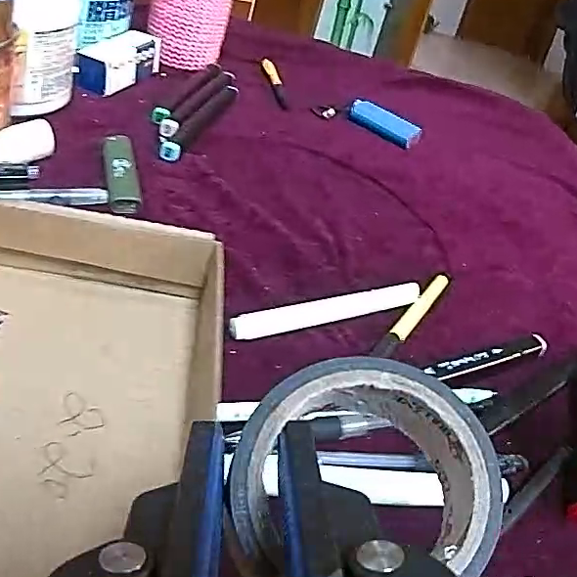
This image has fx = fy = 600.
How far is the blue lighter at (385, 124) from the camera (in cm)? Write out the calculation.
Real size: about 7.5 cm
Opposite edges: (348, 105), (417, 141)
Size in the image = sqrt((417 - 348)^2 + (141 - 105)^2) = 78 px
Depth = focal length * real size / size in the image = 600 * 7.5 / 78 = 57.7 cm
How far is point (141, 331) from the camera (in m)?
0.279
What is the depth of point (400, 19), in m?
1.335
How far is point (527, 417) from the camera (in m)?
0.298
